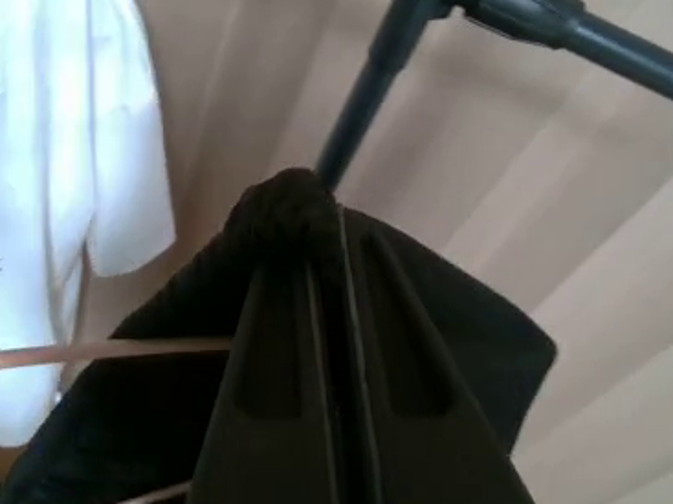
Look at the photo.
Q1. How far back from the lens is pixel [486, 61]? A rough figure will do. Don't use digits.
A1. Sixty-one centimetres.

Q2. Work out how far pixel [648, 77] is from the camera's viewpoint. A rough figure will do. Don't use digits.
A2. Thirty-two centimetres.

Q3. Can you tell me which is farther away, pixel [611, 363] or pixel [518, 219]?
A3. Pixel [611, 363].

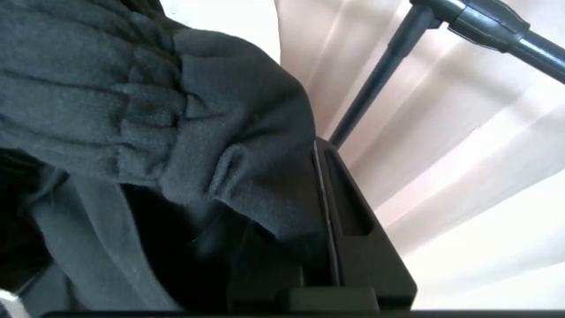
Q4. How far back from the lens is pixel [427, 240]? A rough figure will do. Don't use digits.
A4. Seventy-nine centimetres.

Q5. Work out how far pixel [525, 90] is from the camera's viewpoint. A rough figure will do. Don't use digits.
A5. Forty-seven centimetres.

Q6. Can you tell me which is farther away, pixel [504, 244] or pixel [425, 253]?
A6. Pixel [425, 253].

